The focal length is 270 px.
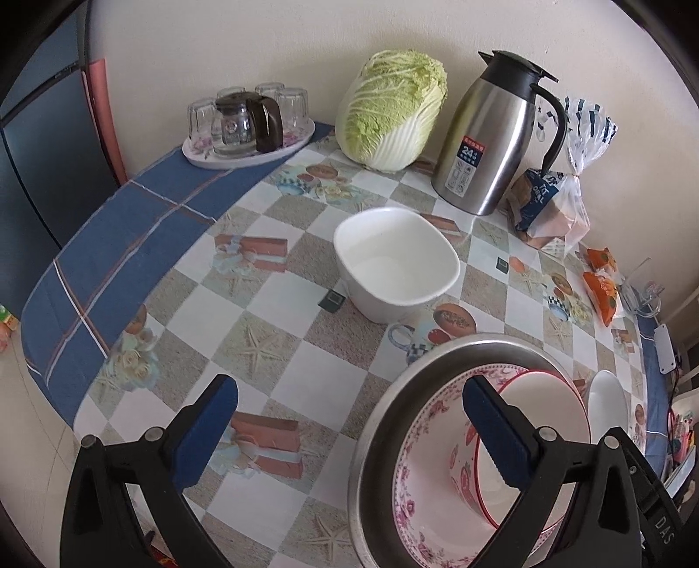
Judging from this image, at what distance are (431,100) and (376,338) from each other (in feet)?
1.062

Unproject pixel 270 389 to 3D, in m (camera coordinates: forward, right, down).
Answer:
(0.214, -0.067, 0.076)

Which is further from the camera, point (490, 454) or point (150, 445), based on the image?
point (490, 454)

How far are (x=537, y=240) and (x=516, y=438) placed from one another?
1.336ft

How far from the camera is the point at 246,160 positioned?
1.219ft

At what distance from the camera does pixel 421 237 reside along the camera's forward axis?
10.35 inches

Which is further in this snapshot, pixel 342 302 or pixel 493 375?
pixel 342 302

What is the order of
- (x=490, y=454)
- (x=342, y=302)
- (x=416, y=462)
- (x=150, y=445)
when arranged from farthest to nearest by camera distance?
(x=342, y=302) → (x=416, y=462) → (x=490, y=454) → (x=150, y=445)

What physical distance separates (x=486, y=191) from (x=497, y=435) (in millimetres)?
385

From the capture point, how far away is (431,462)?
0.558 feet

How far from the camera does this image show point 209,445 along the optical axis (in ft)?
0.245

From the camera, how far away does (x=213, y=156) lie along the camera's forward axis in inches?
15.50

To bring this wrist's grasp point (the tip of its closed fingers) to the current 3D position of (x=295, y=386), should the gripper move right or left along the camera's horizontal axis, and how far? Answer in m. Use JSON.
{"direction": "left", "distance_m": 0.045}

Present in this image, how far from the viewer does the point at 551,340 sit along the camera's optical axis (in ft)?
0.899

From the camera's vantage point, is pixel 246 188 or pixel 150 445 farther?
pixel 246 188

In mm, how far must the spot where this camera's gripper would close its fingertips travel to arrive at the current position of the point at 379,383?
110

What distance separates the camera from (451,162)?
34.8cm

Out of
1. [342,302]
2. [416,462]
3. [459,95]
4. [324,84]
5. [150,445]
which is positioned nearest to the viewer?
[150,445]

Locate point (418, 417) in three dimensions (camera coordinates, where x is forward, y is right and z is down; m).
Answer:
(0.159, 0.046, 0.076)

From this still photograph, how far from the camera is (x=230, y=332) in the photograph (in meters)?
0.235

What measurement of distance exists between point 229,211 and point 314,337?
0.212 m

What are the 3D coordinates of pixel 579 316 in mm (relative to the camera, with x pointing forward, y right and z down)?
(303, 361, 25)

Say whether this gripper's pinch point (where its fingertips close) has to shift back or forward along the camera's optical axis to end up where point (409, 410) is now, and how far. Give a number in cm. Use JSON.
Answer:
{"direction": "forward", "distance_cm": 3.3}

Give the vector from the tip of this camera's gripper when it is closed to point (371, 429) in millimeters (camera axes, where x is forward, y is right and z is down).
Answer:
(21, 15, 45)

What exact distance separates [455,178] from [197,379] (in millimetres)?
424

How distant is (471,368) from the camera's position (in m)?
0.184

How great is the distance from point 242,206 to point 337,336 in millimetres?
222
